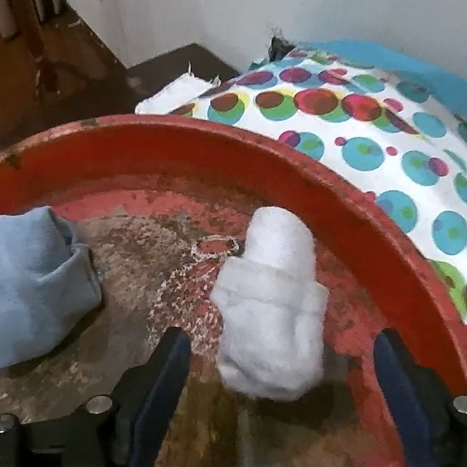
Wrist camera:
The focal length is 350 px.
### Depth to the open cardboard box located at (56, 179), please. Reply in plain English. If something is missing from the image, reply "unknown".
unknown

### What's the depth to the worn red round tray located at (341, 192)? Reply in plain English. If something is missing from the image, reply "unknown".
About 154mm from the camera.

